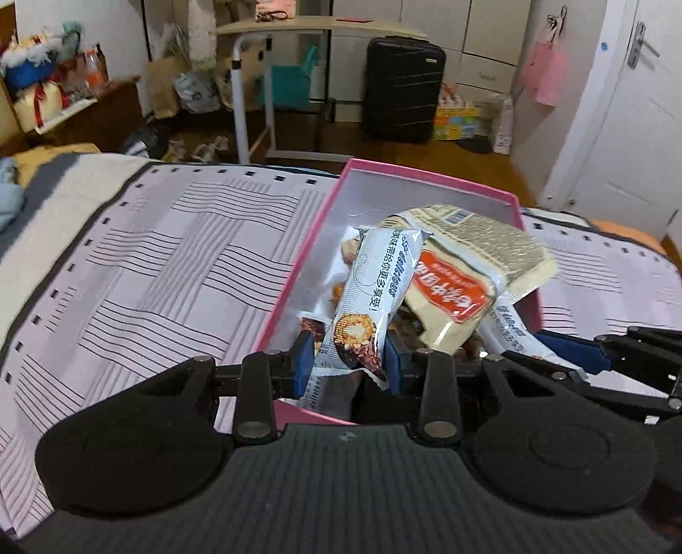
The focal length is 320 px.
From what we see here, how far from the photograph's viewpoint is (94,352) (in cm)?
27.6

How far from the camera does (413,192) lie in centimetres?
37.2

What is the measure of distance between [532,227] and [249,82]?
4.252ft

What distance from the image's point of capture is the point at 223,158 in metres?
1.319

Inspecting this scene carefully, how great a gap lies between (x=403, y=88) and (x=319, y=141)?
478 mm

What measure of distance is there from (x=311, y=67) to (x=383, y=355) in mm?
1514

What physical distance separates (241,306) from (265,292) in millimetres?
33

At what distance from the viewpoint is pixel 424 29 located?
4.110 ft

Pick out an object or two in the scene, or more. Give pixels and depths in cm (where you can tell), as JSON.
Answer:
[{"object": "orange label", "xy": [450, 287], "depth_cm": 22.4}, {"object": "pink-and-white striped bedspread", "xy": [149, 264], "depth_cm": 36.9}, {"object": "pink box", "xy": [298, 264], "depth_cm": 25.5}, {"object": "black suitcase", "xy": [403, 89], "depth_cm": 131.9}, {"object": "white door", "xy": [630, 127]}, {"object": "side table", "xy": [315, 30], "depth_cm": 67.3}]

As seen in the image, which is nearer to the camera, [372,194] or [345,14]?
[372,194]

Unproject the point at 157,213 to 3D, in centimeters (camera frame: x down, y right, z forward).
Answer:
(-8.0, -30.0, 44.1)

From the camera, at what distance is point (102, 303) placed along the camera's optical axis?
1.059 feet

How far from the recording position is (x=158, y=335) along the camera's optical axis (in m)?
0.301

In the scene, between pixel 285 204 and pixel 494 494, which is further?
pixel 285 204

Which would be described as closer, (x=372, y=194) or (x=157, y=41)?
(x=372, y=194)

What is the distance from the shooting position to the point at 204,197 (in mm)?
468

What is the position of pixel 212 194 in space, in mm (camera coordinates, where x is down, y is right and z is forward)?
(-112, -213, 473)

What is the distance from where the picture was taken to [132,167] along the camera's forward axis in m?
0.553
